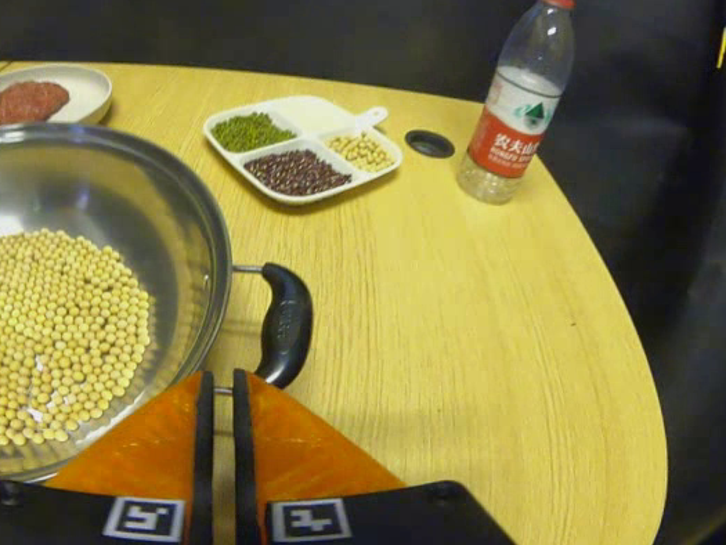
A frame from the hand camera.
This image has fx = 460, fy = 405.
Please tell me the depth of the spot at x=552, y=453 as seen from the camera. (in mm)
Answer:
That's 250 mm.
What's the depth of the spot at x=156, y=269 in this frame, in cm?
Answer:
I'd say 24.4 cm.
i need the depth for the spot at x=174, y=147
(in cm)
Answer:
Somewhere near 38.7 cm.
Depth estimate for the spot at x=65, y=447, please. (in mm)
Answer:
About 168 mm.
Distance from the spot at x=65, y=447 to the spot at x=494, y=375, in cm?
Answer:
I get 25.4 cm.
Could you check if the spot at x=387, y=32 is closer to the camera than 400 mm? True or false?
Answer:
false
